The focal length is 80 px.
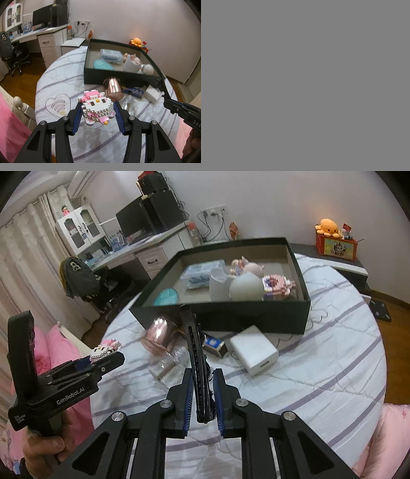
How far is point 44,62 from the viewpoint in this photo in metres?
1.313

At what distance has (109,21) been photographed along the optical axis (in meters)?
1.036

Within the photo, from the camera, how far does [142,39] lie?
118.3 cm

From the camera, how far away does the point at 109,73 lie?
19.0 cm

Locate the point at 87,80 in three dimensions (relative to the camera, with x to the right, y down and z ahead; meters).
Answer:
(-0.034, -0.002, 0.205)

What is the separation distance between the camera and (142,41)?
47.48 inches

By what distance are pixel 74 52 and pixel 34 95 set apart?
1.031 m

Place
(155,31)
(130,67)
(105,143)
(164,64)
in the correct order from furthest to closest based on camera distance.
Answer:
(164,64), (155,31), (130,67), (105,143)

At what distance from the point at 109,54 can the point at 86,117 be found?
0.243 meters

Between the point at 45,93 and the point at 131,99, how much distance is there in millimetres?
219

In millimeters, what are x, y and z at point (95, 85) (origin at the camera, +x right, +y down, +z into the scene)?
(-13, 11, 215)

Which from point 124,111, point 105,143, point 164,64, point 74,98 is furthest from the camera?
point 164,64

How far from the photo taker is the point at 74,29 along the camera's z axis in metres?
1.143

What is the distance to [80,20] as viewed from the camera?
102.0cm

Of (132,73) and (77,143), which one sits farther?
(132,73)

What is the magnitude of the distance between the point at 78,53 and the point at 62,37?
977 mm

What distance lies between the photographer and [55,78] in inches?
8.06

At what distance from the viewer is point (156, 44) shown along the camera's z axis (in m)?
1.171

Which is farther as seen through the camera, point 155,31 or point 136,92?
point 155,31

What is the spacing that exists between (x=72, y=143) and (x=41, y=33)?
1215mm

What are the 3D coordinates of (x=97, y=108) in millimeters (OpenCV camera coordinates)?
(-4, 33, 94)

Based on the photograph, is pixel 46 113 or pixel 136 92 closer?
pixel 46 113

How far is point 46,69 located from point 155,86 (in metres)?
1.559
